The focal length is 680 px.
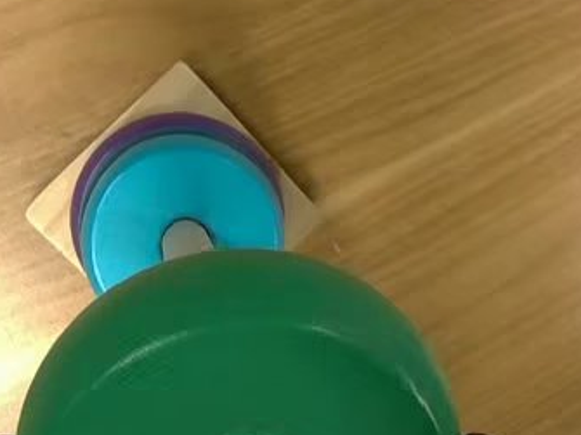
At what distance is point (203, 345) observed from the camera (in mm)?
73

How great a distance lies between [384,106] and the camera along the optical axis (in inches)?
11.53

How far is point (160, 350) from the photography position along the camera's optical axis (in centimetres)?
7.2

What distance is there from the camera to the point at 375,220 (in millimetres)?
299

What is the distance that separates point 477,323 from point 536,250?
43mm

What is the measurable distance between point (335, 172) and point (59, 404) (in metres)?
0.227

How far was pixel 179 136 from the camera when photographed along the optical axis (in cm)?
20.7

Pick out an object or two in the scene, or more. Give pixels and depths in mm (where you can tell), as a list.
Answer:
- dark green ring [229,337]
- purple ring [195,123]
- light blue ring [139,208]
- upright peg [184,238]: 192 mm

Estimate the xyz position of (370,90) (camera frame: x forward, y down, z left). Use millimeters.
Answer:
(291, -53, -33)

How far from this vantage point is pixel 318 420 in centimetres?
7.5

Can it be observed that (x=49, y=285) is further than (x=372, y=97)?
No

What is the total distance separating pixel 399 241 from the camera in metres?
0.303

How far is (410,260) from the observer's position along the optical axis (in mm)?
306

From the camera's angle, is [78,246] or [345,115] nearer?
[78,246]

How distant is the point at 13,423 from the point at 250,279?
0.783 ft

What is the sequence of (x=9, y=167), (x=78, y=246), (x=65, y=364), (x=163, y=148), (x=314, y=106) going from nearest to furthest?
(x=65, y=364) < (x=163, y=148) < (x=78, y=246) < (x=9, y=167) < (x=314, y=106)

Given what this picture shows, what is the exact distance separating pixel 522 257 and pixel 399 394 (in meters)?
0.258

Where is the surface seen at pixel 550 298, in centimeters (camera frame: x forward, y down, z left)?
(32.4, 3.8, -12.1)
